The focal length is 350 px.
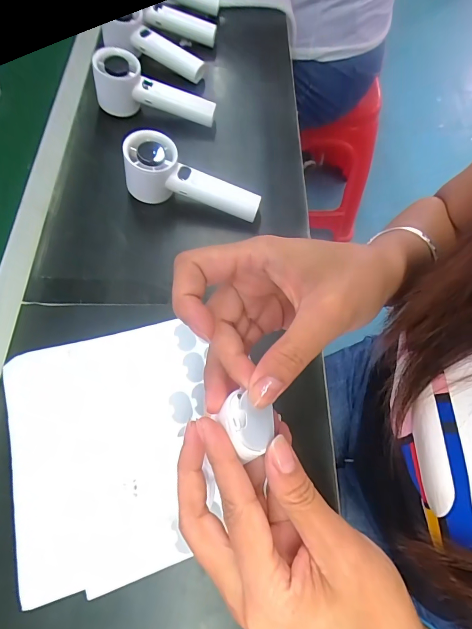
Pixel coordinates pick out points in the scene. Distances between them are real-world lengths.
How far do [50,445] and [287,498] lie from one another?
0.24 meters

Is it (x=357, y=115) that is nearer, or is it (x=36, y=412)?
(x=36, y=412)

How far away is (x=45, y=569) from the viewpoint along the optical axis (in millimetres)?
270

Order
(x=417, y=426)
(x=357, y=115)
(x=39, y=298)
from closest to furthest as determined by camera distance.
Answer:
(x=417, y=426)
(x=39, y=298)
(x=357, y=115)

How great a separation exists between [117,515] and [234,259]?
25.0cm

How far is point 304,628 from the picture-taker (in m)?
0.14

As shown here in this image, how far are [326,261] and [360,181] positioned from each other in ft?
3.95

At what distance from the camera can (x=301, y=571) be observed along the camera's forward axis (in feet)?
0.50

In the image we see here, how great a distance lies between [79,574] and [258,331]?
0.24m

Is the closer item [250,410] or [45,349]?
[250,410]

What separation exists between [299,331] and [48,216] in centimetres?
36.7

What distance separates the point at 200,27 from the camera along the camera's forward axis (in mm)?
526

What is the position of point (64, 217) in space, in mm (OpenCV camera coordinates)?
(-193, -109, 398)

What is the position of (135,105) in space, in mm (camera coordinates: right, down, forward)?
(-133, -277, 468)

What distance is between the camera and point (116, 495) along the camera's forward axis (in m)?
0.30

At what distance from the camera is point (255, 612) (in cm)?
14.0

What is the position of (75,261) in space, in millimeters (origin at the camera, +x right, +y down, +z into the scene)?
(-174, -57, 382)

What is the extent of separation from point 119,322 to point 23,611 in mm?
233

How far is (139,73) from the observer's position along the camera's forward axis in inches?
17.76

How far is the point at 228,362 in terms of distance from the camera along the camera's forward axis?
0.18 meters

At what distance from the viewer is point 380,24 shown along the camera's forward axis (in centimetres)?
75.6

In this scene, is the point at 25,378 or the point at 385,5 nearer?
the point at 25,378

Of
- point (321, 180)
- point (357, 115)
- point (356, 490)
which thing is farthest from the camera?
point (321, 180)
